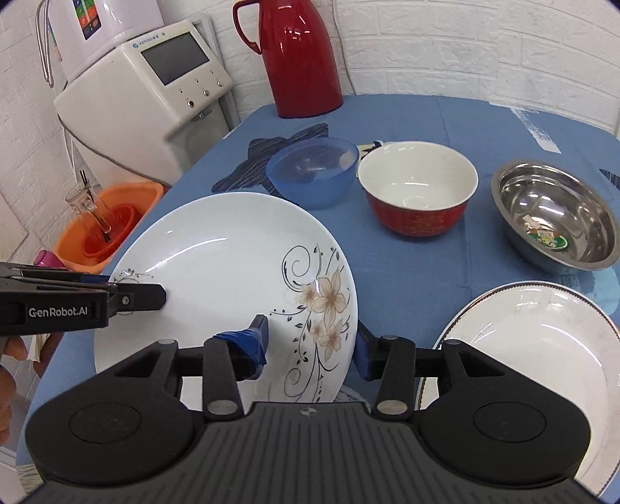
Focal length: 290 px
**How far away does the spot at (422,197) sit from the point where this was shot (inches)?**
approx. 10.7 in

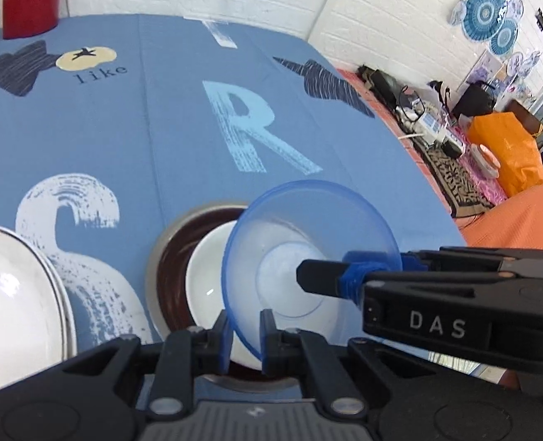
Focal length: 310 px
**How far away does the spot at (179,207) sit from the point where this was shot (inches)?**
approx. 11.2 in

